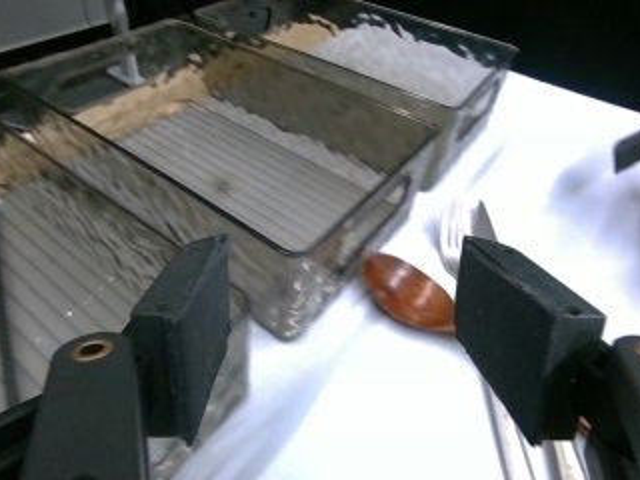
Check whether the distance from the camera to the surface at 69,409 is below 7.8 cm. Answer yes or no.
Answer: Yes
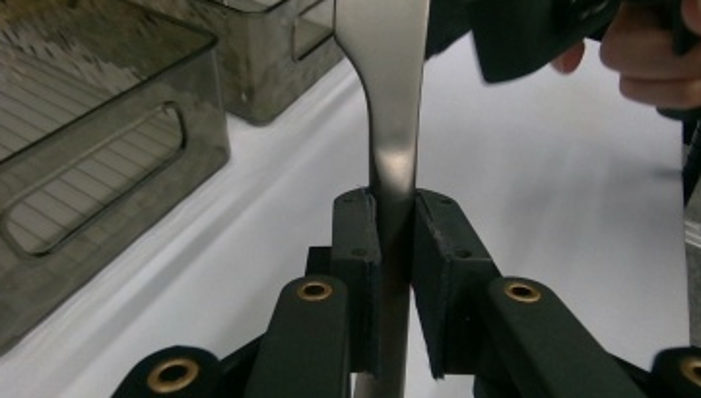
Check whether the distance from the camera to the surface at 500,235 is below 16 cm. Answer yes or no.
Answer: No
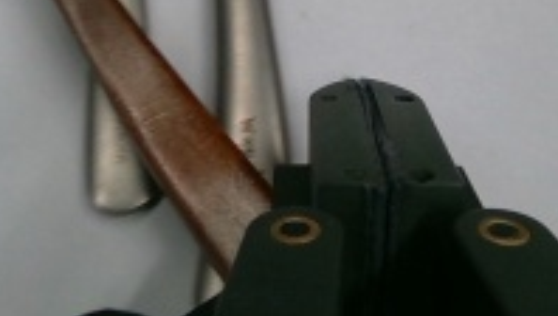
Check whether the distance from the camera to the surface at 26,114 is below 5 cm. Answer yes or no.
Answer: No
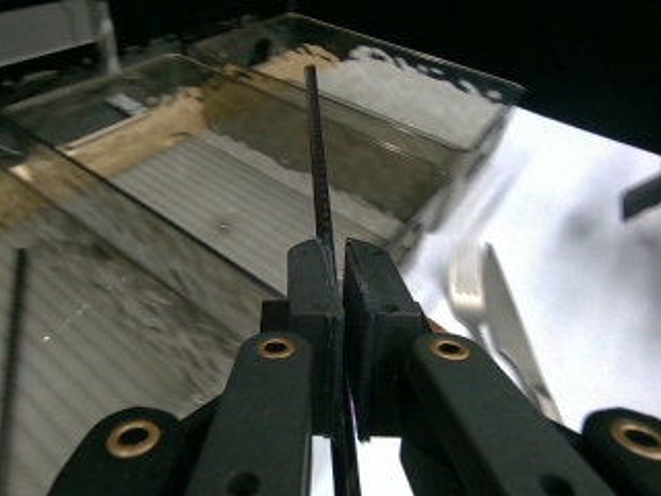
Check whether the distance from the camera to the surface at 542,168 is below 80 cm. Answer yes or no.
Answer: Yes
